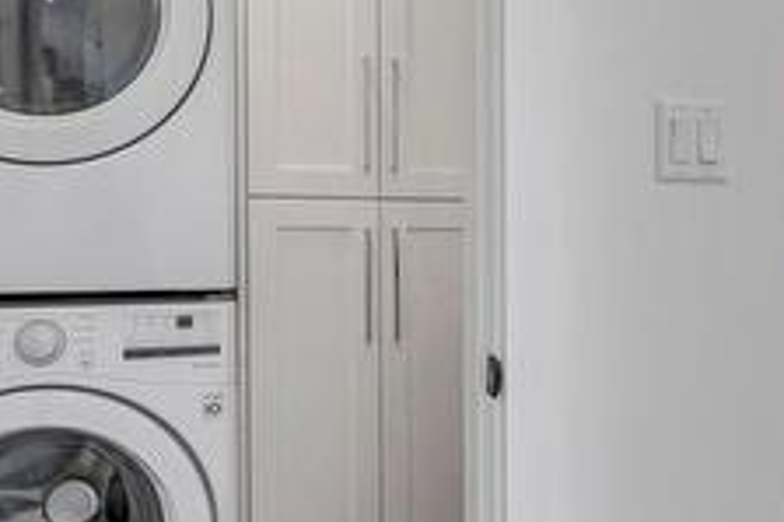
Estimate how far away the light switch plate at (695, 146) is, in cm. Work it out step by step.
Endpoints: (690, 102), (690, 182)
Physical size ≈ 11.8 cm
Size in the image = 182 - 102 = 80 px
Focal length ≈ 930 px
Depth = focal length × physical size / size in the image = 930 × 11.8 / 80 = 137.2 cm
